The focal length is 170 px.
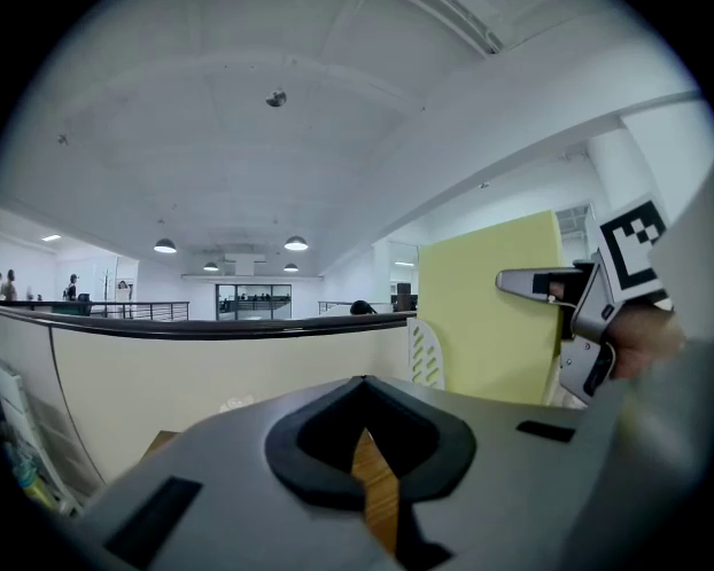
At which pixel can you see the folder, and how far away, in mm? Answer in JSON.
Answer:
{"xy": [490, 307], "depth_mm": 191}

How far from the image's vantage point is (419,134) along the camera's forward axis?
64.26 inches

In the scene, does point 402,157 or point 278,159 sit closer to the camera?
point 402,157

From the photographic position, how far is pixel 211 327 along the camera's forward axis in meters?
0.351

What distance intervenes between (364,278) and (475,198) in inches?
108.52

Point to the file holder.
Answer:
[427, 354]

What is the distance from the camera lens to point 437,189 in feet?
5.032

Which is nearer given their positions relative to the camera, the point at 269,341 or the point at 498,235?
the point at 498,235

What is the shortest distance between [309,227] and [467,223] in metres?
3.984

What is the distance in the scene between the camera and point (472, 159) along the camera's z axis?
1.134 meters

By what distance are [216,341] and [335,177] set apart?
347.1 centimetres

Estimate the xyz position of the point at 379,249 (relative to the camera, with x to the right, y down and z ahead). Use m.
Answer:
(0.451, -0.733, 3.440)

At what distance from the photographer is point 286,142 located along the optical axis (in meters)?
2.120

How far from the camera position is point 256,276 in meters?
5.458

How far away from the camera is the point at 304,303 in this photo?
5.842 metres

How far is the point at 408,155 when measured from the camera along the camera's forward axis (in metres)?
1.858

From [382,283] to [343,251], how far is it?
3.969 ft

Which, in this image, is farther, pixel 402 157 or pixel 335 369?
pixel 402 157

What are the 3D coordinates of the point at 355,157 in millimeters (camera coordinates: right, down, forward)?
(-37, -2175, 2557)
